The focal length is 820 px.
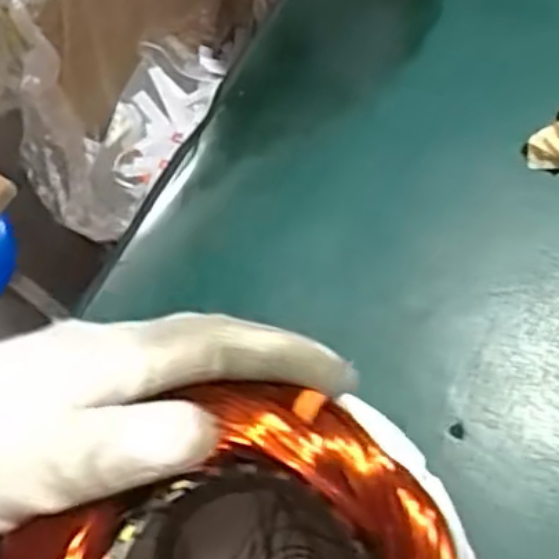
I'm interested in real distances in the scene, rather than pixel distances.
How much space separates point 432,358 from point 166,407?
0.246 m

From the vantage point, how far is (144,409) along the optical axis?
0.257 m

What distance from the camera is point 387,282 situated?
487 mm

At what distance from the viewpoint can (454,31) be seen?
20.96 inches

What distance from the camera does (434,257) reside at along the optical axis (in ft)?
1.616

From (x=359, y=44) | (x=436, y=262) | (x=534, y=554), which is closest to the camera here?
(x=534, y=554)

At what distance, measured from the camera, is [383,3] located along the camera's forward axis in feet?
1.803

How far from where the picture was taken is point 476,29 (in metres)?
0.531

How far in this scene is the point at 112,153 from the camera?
3.756 ft

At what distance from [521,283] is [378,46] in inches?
7.31

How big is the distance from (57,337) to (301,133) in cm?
28.8

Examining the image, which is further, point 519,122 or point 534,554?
point 519,122

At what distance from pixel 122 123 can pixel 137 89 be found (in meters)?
0.064

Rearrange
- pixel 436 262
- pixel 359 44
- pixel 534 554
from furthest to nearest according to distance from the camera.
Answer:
1. pixel 359 44
2. pixel 436 262
3. pixel 534 554

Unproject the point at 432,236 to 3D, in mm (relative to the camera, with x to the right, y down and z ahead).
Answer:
(94, -27, 496)

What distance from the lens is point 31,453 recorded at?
0.242 m

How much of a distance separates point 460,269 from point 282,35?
0.203 meters

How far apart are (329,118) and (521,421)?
22.0cm

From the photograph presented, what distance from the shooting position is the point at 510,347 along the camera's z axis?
47.3 centimetres

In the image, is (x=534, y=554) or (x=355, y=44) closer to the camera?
(x=534, y=554)

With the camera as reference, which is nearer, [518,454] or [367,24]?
[518,454]

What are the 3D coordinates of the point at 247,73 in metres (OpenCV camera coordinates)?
(-0.021, -0.139, 0.540)

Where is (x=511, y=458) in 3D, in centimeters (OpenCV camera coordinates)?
(12.7, 9.6, 45.7)
